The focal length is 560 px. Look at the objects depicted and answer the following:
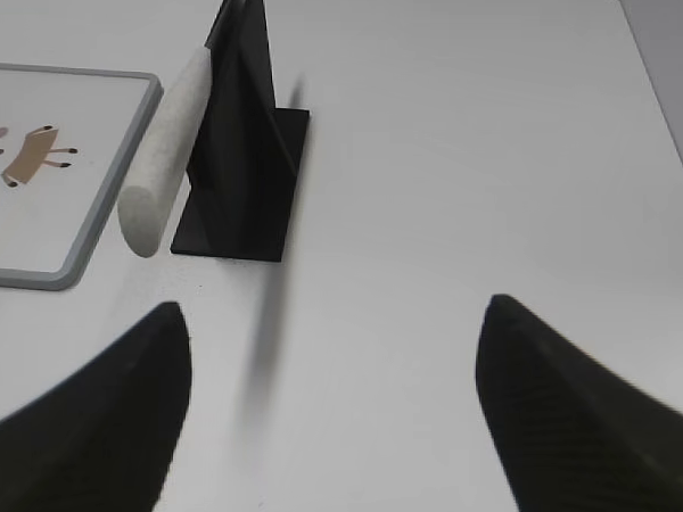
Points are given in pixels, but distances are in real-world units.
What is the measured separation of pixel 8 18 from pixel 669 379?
0.65m

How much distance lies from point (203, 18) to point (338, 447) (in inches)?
17.36

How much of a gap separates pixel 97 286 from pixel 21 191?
10.9cm

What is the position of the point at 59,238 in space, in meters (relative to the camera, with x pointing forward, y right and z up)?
(0.397, -0.198, 0.013)

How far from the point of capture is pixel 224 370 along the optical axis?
0.35 meters

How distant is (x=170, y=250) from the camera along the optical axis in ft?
1.30

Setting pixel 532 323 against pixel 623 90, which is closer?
pixel 532 323

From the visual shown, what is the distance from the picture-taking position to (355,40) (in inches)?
21.27

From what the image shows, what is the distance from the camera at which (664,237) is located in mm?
409

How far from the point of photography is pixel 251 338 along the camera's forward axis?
36.0 cm

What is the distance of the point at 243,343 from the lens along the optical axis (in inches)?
14.13

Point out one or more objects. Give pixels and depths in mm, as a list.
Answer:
- stand [245,147]: 373 mm

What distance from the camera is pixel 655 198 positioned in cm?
43.0

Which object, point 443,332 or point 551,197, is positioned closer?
point 443,332

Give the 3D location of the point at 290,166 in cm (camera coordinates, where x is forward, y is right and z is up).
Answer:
(42.5, -3.9, 6.9)

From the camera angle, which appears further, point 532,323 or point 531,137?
point 531,137

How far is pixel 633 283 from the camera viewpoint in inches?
15.25

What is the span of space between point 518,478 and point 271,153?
34.2 centimetres
